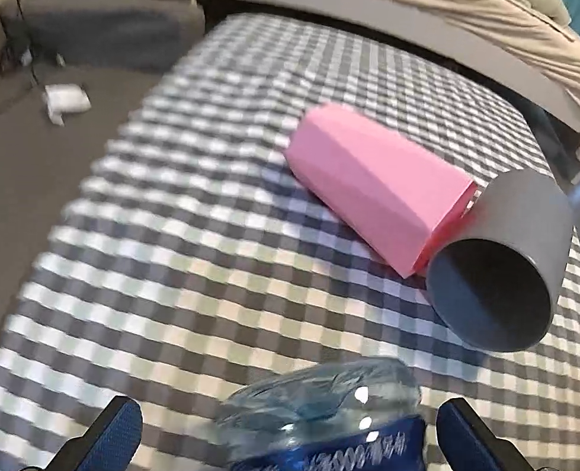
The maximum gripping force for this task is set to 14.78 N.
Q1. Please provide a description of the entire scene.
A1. A surface covered with a black-and-white checkered cloth holds a pink faceted object beside a grey cylindrical cup lying on its side. In the foreground, a shiny container with a clear upper part and a blue lower part stands between two dark gripper tips. A grey floor with a small white item is visible at the upper left, and pale fabric appears at the upper right.

Q2. Is the pink faceted cup at pixel x=374, y=182 nearer the camera than the spot at pixel x=183, y=106 is? (yes/no)
A2. yes

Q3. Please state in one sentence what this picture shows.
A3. The picture shows a pink faceted object, a grey cylindrical cup and a clear and blue container on a checkered cloth, with dark gripper tips at the lower edge.

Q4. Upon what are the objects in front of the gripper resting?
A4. A checkered cloth

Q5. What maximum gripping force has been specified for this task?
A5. 14.78 N

